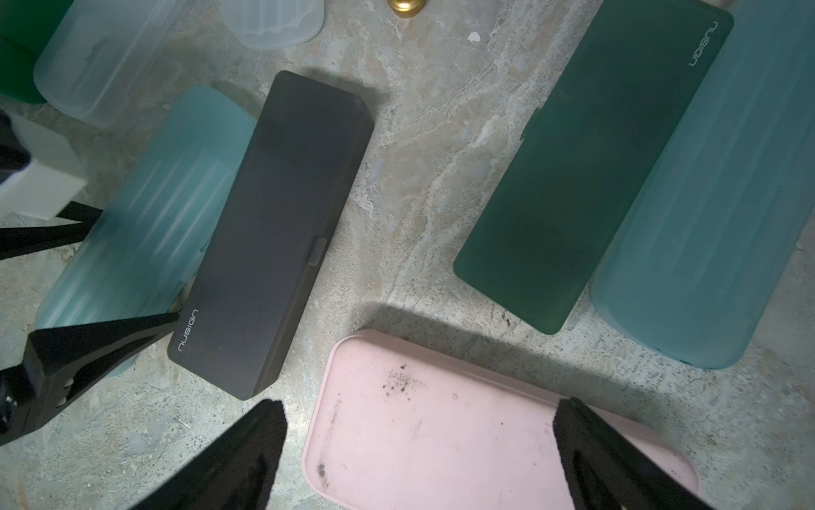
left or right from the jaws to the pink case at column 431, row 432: right
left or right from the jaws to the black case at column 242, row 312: left
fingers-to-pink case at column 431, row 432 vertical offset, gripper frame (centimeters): 6 down
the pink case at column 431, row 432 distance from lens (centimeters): 16
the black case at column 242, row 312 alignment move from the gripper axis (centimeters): 11 left and 3 down
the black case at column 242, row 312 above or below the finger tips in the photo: above
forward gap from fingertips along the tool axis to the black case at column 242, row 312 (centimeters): 9
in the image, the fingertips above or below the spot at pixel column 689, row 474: above
